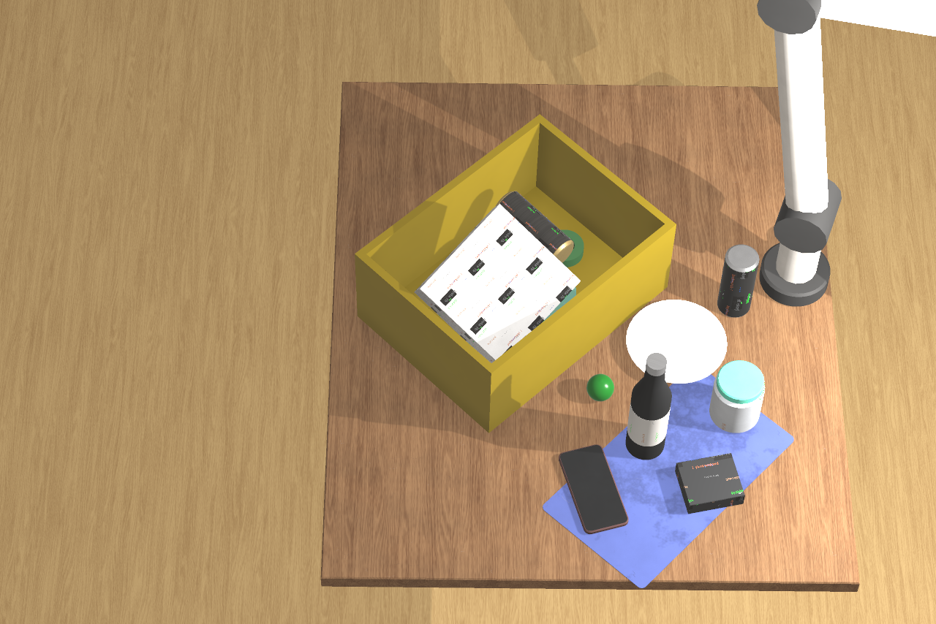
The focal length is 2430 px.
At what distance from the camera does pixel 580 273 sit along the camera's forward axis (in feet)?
12.827

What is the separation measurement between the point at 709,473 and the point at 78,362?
1.708 meters

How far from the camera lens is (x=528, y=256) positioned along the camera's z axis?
12.109 feet

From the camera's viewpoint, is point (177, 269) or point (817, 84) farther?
point (177, 269)

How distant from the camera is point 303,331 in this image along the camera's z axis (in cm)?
497.6

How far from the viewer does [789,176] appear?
366.5 cm

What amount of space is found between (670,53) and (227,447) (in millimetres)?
1386

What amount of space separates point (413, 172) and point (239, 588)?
103.9cm

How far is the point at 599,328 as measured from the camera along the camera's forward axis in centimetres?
380.2

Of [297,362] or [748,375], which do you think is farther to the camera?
[297,362]

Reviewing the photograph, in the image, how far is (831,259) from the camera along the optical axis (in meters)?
5.096

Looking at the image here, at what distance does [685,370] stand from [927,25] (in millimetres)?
709

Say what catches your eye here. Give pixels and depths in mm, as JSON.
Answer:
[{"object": "jar", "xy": [737, 397], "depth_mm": 3667}, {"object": "ball", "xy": [599, 387], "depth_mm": 3745}]

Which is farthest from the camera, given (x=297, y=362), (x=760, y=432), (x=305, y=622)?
(x=297, y=362)

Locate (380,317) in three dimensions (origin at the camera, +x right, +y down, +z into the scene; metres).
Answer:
(-0.136, 0.009, 3.793)

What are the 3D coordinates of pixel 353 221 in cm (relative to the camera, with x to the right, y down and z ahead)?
(-18.7, -14.7, 396.5)

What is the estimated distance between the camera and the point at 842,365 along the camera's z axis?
4.947 metres

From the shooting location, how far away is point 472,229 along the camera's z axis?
12.914 feet
